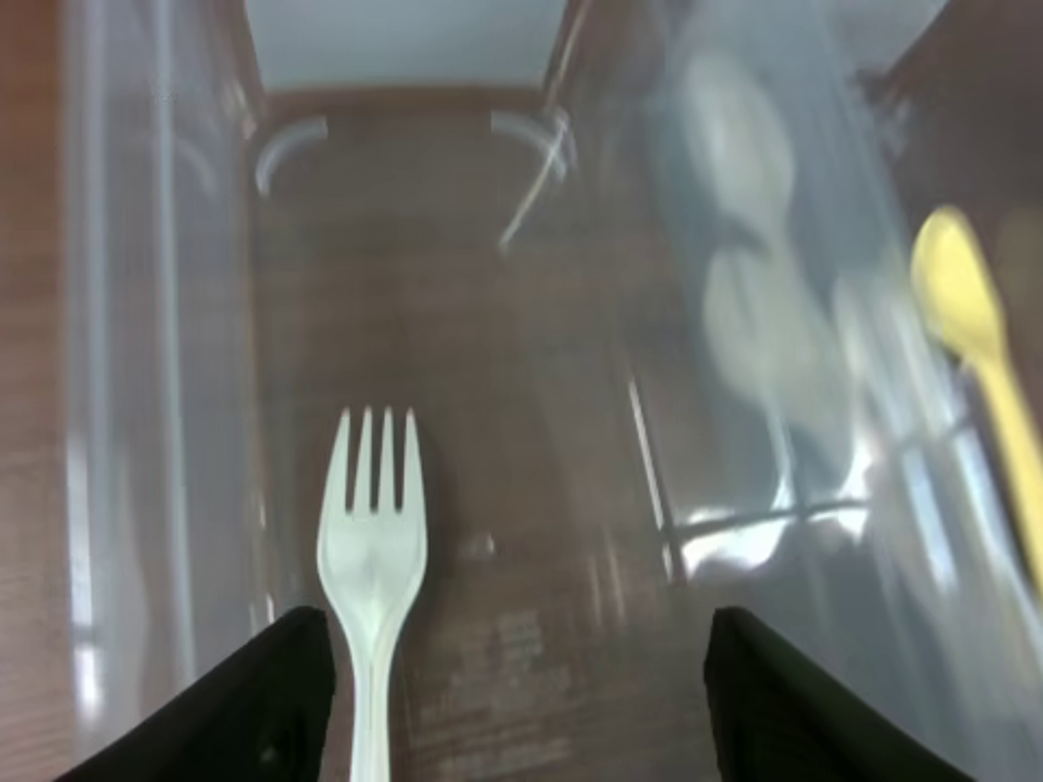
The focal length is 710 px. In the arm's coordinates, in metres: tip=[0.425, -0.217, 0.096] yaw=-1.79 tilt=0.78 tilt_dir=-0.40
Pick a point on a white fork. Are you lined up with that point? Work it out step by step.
White fork: pixel (374, 550)
Where the gripper would land if it went straight down: (452, 628)
Error right in the image: about -0.023 m
Error up in the image: about 0.020 m
Image right, in the arm's axes = (cos(yaw), sin(yaw)) = (cos(-1.79), sin(-1.79)) = (-0.217, -0.976)
Image up, in the arm's axes = (-sin(yaw), cos(yaw)) = (0.976, -0.217)
Move = error right * image right + error up * image up = -0.023 * (-0.217, -0.976) + 0.020 * (0.976, -0.217) = (0.025, 0.018) m
Goal = tip + move = (0.425, -0.217) + (0.025, 0.018) = (0.450, -0.199) m
Distance to move = sqrt(0.025^2 + 0.018^2) = 0.031 m
Lined up (within 0.02 m)? 0.031 >= 0.02, so no
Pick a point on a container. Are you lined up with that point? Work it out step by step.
Container: pixel (537, 218)
Where the gripper would land if it went straight down: (452, 628)
Error right in the image: about 0.022 m
Error up in the image: about 0.131 m
Image right, in the arm's axes = (cos(yaw), sin(yaw)) = (cos(-1.79), sin(-1.79)) = (-0.217, -0.976)
Image up, in the arm's axes = (-sin(yaw), cos(yaw)) = (0.976, -0.217)
Move = error right * image right + error up * image up = 0.022 * (-0.217, -0.976) + 0.131 * (0.976, -0.217) = (0.123, -0.050) m
Goal = tip + move = (0.425, -0.217) + (0.123, -0.050) = (0.548, -0.267) m
Distance to move = sqrt(0.123^2 + (-0.050)^2) = 0.133 m
Lined up (within 0.02 m)? 0.133 >= 0.02, so no
